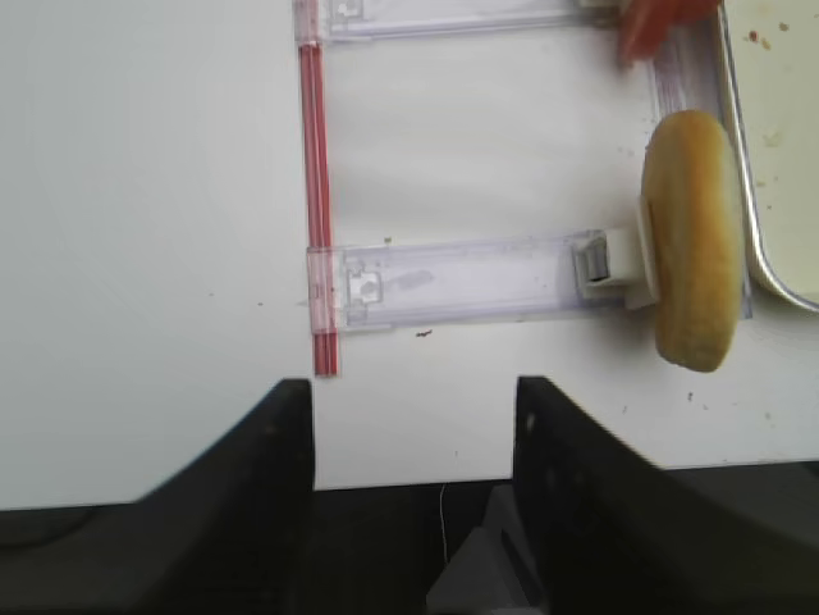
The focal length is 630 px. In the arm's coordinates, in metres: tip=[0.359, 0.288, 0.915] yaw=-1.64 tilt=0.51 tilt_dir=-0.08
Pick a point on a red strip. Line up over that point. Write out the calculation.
Red strip: pixel (325, 342)
Spot straight below the gripper: (408, 390)
Error right in the picture: about -0.038 m
Error up in the picture: about 0.021 m
Picture right, in the arm's axes = (cos(yaw), sin(yaw)) = (cos(-1.64), sin(-1.64)) = (-0.069, -0.998)
Picture up, in the arm's axes = (-sin(yaw), cos(yaw)) = (0.998, -0.069)
Move = error right * picture right + error up * picture up = -0.038 * (-0.069, -0.998) + 0.021 * (0.998, -0.069) = (0.024, 0.036) m
New position = tip + move = (0.359, 0.288) + (0.024, 0.036) = (0.383, 0.324) m
Length of the move = sqrt(0.024^2 + 0.036^2) = 0.043 m
Lined up before the move (within 0.02 m)? 0.043 >= 0.02, so no
